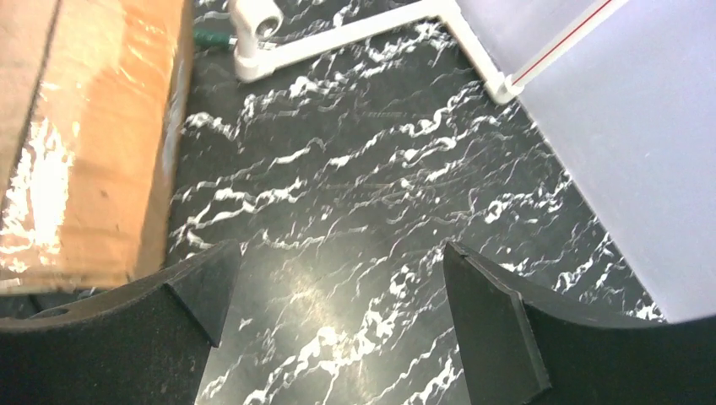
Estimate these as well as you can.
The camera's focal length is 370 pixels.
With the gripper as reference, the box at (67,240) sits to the left.
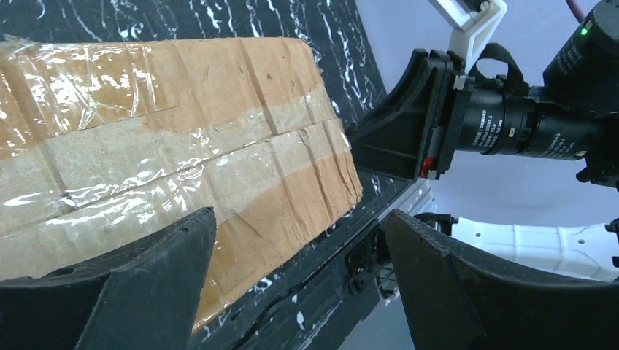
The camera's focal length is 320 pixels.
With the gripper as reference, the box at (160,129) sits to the left.
